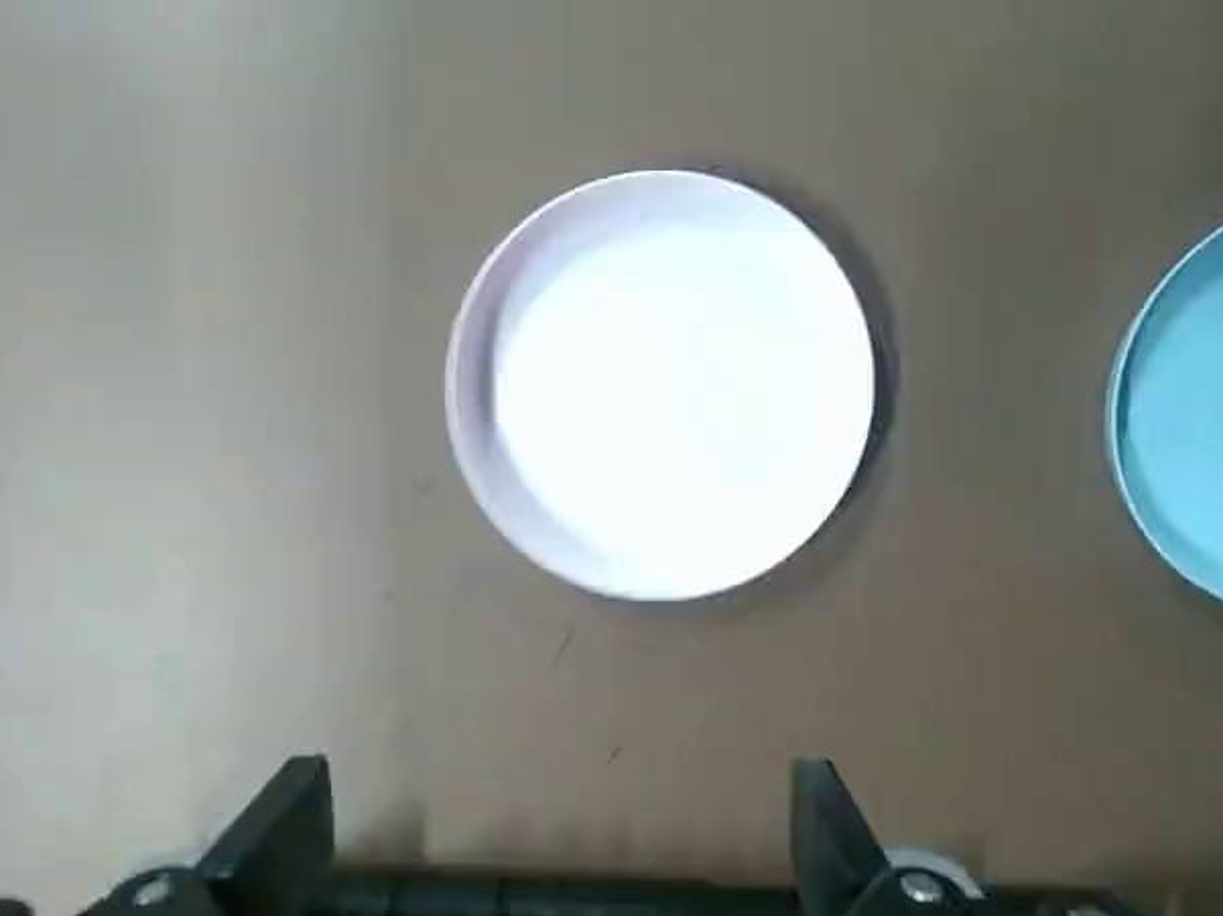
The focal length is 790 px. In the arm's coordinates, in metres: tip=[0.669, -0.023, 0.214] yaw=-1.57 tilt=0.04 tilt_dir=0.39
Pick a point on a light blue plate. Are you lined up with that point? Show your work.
Light blue plate: pixel (1183, 386)
Going straight down, the gripper lands at: (599, 574)
Offset right in the picture ≈ 0.264 m
Offset up in the picture ≈ 0.082 m
Picture right, in the arm's axes = (cos(yaw), sin(yaw)) = (cos(-1.57), sin(-1.57)) = (0.001, -1.000)
Picture up, in the arm's axes = (-sin(yaw), cos(yaw)) = (1.000, 0.001)
Move = offset right × picture right + offset up × picture up = 0.264 × (0.001, -1.000) + 0.082 × (1.000, 0.001) = (0.082, -0.264) m
Target = tip + move = (0.669, -0.023) + (0.082, -0.264) = (0.751, -0.287) m
Distance to move = √(0.082² + (-0.264)²) = 0.276 m
Lined up (within 0.02 m)? 0.276 ≥ 0.02, so no
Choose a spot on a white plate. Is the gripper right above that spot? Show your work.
White plate: pixel (659, 370)
Going straight down, the gripper lands at: (599, 574)
Offset right in the picture ≈ 0.028 m
Offset up in the picture ≈ 0.092 m
Picture right, in the arm's axes = (cos(yaw), sin(yaw)) = (cos(-1.57), sin(-1.57)) = (0.001, -1.000)
Picture up, in the arm's axes = (-sin(yaw), cos(yaw)) = (1.000, 0.001)
Move = offset right × picture right + offset up × picture up = 0.028 × (0.001, -1.000) + 0.092 × (1.000, 0.001) = (0.092, -0.028) m
Target = tip + move = (0.669, -0.023) + (0.092, -0.028) = (0.761, -0.051) m
Distance to move = √(0.092² + (-0.028)²) = 0.096 m
Lined up (within 0.02 m)? 0.096 ≥ 0.02, so no
